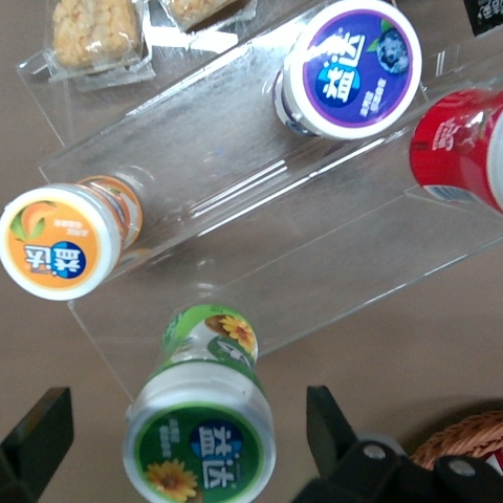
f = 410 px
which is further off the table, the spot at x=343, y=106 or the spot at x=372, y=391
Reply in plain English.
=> The spot at x=343, y=106 is higher.
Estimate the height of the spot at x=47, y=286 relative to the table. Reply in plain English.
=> Its height is 6.7 inches.
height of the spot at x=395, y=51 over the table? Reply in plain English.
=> It's 6.7 inches up.
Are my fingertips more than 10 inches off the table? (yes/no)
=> no
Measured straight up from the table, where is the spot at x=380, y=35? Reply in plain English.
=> It's 6.7 inches up.
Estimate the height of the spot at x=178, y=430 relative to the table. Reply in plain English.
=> Its height is 9.1 inches.
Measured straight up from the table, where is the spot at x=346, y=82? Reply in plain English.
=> Its height is 6.7 inches.
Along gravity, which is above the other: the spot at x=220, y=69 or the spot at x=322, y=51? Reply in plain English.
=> It's the spot at x=322, y=51.
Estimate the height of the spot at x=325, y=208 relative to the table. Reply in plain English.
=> Its height is 0.8 inches.
